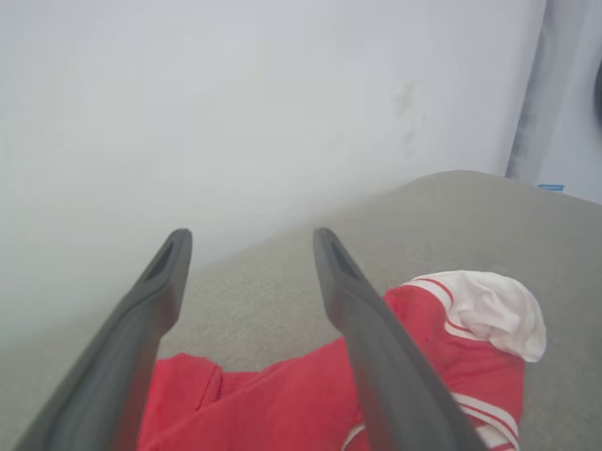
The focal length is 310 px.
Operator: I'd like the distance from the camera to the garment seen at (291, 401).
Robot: About 8.0 inches.
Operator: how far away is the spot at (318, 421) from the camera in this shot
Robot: About 7.8 inches.
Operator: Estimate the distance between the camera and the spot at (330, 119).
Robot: About 23.2 inches.
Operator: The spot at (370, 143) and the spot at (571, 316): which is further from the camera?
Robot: The spot at (370, 143).
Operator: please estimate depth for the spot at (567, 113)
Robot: About 34.6 inches.
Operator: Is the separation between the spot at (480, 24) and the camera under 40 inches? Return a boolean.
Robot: True
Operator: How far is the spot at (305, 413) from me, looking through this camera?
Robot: About 7.9 inches.
